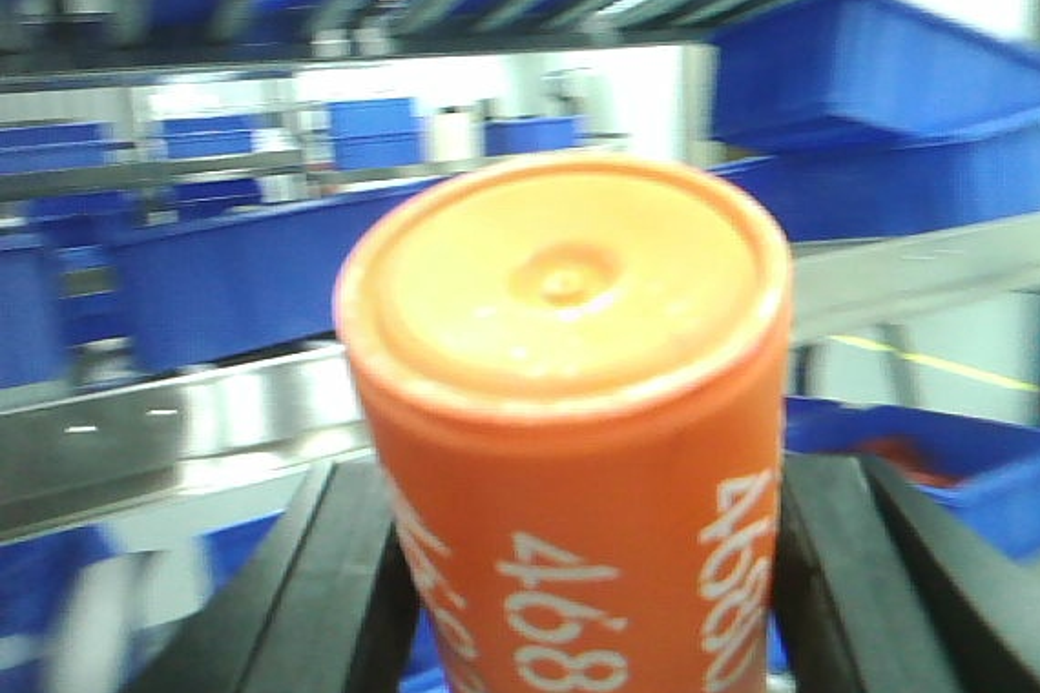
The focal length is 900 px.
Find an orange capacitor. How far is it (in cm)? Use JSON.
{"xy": [566, 465], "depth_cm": 7.6}
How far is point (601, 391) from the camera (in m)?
0.076
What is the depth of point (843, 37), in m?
1.194
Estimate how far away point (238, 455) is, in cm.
86.5
